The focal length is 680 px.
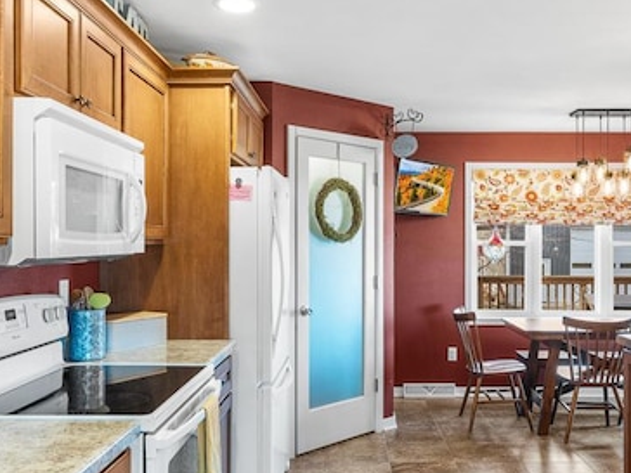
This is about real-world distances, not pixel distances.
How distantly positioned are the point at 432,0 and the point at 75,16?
5.08ft

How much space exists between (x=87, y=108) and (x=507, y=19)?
201cm

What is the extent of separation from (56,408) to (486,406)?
4.31 m

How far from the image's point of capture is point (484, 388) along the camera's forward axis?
19.4ft

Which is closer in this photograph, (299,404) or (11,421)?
(11,421)

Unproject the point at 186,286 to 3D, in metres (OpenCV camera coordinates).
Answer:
(-0.61, 0.24, 3.23)

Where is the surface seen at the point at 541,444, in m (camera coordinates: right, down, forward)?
(1.52, 1.40, 4.42)

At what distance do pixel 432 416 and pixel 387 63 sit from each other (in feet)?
8.97

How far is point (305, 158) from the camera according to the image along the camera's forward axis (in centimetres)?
449

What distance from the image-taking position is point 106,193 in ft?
7.52

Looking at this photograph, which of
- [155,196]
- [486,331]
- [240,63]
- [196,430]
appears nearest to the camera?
[196,430]

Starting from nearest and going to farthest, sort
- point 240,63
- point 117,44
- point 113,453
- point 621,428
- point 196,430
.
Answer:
point 113,453
point 196,430
point 117,44
point 240,63
point 621,428

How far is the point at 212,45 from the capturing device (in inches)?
147

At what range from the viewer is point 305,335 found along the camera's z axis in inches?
172

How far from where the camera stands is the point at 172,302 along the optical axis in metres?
3.23

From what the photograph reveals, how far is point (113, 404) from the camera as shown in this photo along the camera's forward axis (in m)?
1.91

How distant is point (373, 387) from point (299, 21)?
8.61ft

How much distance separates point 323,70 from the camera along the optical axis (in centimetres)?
414

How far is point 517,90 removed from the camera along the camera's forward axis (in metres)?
4.60

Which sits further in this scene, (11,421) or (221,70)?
(221,70)

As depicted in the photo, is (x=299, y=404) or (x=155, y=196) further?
(x=299, y=404)

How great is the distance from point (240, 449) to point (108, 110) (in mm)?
1600

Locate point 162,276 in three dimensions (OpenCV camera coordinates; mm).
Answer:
(-721, 192, 3247)
